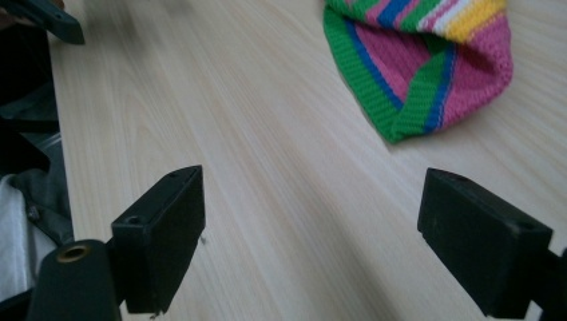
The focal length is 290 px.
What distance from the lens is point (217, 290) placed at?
0.16 m

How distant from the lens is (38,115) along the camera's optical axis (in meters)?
1.33

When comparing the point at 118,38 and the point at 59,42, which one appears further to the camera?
the point at 59,42

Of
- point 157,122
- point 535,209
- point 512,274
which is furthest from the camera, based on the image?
point 157,122

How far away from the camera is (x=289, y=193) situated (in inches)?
6.98

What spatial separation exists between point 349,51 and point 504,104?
0.345 ft

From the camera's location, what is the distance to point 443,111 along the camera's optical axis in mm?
165

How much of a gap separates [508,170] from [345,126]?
9.1 cm

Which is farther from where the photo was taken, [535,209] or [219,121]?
[219,121]

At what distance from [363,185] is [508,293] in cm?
10.6

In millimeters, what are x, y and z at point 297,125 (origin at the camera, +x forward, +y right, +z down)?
(199, 10, -24)

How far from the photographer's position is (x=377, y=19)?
0.20 meters

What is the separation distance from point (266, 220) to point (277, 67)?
0.12 metres

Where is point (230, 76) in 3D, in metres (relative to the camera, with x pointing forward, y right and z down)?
(0.237, -0.043, -0.068)

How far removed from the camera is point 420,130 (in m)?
0.17

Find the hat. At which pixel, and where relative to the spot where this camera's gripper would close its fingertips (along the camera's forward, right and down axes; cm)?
[428,60], offset (7.7, 8.7, -7.2)

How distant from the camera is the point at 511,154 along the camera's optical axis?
157mm

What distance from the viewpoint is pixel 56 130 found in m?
1.26
